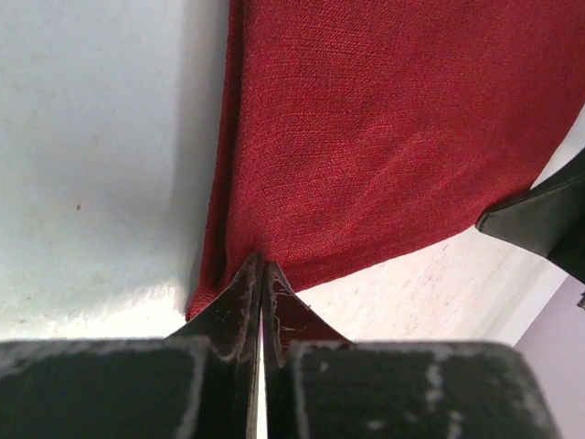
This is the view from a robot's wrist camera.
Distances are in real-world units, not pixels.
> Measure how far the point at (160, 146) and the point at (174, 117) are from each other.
Roughly 0.009 meters.
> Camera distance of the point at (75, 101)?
Roughly 0.085 meters.
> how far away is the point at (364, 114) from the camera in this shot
Roughly 0.148 meters.
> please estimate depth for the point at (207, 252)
Roughly 0.134 meters.
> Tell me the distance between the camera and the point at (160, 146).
Roughly 0.105 meters.
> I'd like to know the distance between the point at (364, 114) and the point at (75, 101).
Roughly 0.099 meters.
